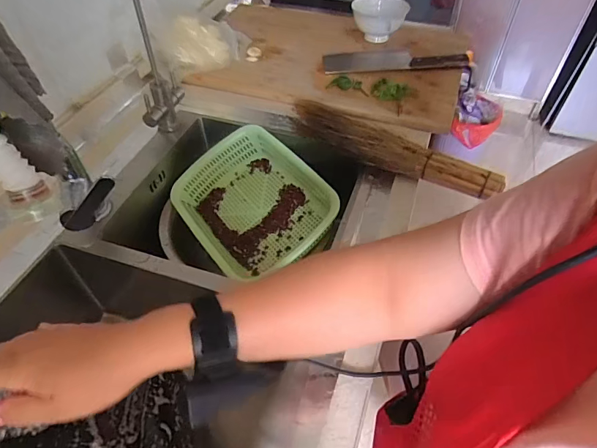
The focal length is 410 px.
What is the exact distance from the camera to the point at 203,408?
0.32 metres

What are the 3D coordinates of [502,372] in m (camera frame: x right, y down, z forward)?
(0.131, 0.096, 0.264)

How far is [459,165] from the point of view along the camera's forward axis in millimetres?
638

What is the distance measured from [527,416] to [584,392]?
0.04 m

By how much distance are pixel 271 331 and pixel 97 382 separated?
13.6 centimetres

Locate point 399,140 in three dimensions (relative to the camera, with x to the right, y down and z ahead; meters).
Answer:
(0.168, -0.137, 0.678)

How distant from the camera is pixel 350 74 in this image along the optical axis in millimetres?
867

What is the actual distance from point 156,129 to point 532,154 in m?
2.46

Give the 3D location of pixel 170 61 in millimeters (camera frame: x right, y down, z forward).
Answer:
(-266, -338, 850)

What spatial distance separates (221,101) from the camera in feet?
2.79

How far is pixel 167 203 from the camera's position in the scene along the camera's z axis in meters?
0.75

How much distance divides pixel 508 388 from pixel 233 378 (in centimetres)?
20.4

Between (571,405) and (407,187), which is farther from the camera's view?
(407,187)

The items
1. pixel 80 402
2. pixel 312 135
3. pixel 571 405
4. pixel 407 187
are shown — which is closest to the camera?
pixel 571 405

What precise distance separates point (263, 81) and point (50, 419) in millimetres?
744

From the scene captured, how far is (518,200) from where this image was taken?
0.29 metres

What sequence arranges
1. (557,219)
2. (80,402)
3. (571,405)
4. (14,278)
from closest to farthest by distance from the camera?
(571,405) → (557,219) → (80,402) → (14,278)

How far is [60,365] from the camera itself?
30.1 cm

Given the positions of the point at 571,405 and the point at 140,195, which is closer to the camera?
the point at 571,405

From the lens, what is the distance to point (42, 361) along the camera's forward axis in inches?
11.92

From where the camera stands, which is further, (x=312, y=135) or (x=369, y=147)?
(x=312, y=135)

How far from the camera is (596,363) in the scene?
0.686 feet

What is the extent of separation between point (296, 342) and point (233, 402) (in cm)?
7.0
